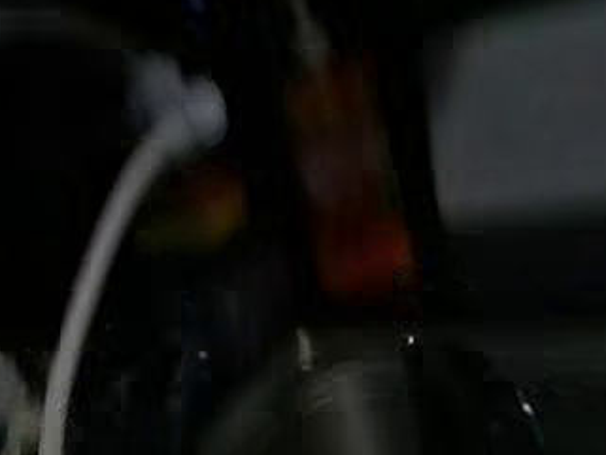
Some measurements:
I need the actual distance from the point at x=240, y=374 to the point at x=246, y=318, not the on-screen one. 0.045m.
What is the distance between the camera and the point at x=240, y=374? 0.602m.
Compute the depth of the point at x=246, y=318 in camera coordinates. 0.612m.
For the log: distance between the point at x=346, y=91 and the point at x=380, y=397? 0.254m.
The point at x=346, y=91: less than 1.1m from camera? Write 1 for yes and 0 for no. 1
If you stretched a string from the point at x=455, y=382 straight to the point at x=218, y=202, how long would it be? 0.516m.
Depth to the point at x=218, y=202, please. 0.596m.
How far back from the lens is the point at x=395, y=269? 0.671m.
